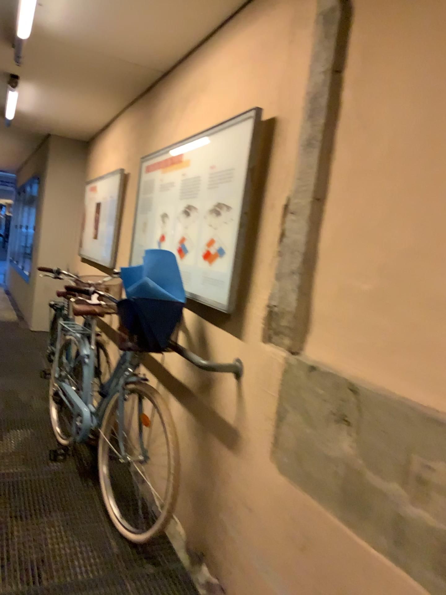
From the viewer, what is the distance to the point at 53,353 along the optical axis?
10.8ft

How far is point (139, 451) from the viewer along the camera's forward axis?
2.23 meters

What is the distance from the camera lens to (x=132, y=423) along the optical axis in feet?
7.54

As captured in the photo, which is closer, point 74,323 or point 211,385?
point 211,385

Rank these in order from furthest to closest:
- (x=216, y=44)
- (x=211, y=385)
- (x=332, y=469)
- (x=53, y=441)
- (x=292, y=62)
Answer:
1. (x=53, y=441)
2. (x=216, y=44)
3. (x=211, y=385)
4. (x=292, y=62)
5. (x=332, y=469)

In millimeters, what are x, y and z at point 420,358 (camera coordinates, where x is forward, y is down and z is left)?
(1350, 184, -547)

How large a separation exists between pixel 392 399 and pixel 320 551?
547mm

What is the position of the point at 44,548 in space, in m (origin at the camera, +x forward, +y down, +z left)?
(2.09, 1.10, 0.76)

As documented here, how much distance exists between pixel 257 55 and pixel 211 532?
2.19 meters

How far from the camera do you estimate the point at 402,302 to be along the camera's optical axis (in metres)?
1.41

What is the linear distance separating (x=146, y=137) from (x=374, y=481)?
3.11m

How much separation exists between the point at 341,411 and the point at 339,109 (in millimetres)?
1053

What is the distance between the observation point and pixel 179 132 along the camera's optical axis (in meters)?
3.07

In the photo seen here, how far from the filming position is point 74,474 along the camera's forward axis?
277 cm

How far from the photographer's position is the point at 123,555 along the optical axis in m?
2.12

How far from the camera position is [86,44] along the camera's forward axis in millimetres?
3143

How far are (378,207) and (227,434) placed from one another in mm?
1180

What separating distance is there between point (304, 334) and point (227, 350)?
0.50 meters

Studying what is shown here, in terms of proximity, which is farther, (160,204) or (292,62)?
(160,204)

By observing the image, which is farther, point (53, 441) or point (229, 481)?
point (53, 441)

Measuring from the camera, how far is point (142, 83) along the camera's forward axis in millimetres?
3793

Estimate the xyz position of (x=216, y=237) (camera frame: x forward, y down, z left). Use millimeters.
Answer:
(2346, -258, 29)

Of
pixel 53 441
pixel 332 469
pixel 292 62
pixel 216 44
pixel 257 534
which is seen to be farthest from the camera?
pixel 53 441
